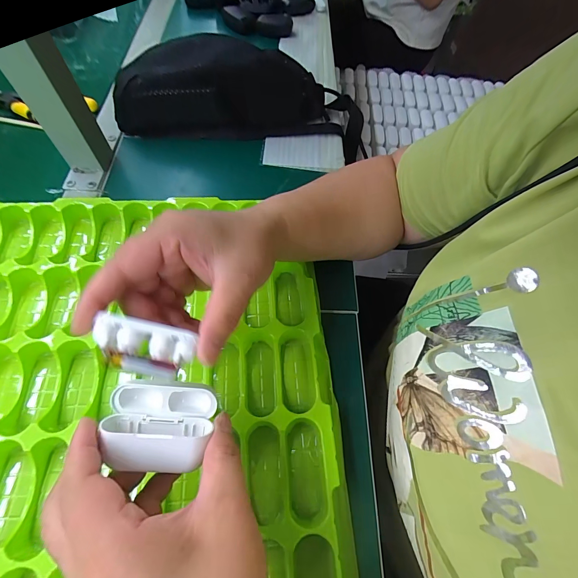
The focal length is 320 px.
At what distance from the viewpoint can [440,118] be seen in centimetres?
75.4

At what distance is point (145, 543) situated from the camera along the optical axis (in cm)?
14.8

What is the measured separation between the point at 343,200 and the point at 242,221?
11.2 centimetres

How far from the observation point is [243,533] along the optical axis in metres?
0.17

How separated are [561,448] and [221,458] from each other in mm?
183

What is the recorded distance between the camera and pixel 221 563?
0.15 m

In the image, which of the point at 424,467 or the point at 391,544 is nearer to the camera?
the point at 424,467

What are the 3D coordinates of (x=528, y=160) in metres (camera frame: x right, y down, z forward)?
(0.147, -0.079, 0.198)

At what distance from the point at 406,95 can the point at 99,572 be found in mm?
940

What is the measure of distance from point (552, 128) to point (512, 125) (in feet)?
0.10

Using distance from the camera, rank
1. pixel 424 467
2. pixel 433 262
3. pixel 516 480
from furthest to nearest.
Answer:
1. pixel 433 262
2. pixel 424 467
3. pixel 516 480

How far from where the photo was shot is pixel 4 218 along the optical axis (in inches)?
13.56

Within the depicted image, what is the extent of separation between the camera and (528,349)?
0.621 feet

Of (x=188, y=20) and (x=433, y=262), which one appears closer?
(x=433, y=262)

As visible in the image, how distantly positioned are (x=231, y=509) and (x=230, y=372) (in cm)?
13.4

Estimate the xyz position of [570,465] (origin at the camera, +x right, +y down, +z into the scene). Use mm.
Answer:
(141, 88, 161)

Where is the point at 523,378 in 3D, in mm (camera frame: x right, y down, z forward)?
(139, 53, 191)

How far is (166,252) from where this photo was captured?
7.72 inches

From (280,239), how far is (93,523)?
0.20 meters

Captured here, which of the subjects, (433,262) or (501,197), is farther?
(433,262)

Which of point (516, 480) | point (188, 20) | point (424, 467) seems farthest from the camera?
point (188, 20)

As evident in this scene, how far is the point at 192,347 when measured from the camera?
0.640ft

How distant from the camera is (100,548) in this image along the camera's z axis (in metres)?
0.14
